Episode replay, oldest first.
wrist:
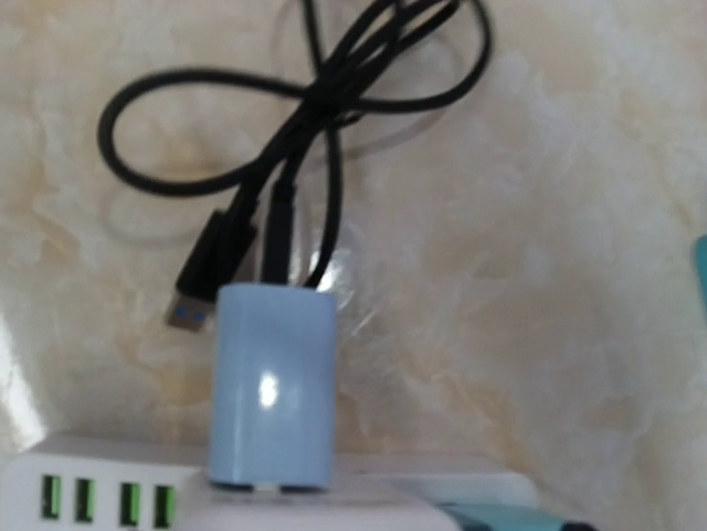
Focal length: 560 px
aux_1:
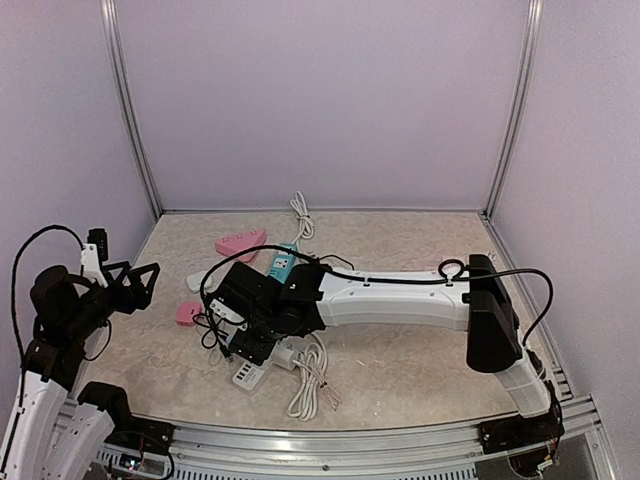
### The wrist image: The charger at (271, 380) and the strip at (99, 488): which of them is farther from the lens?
The strip

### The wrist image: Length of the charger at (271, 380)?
4.2 centimetres

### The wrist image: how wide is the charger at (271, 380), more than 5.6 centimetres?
No

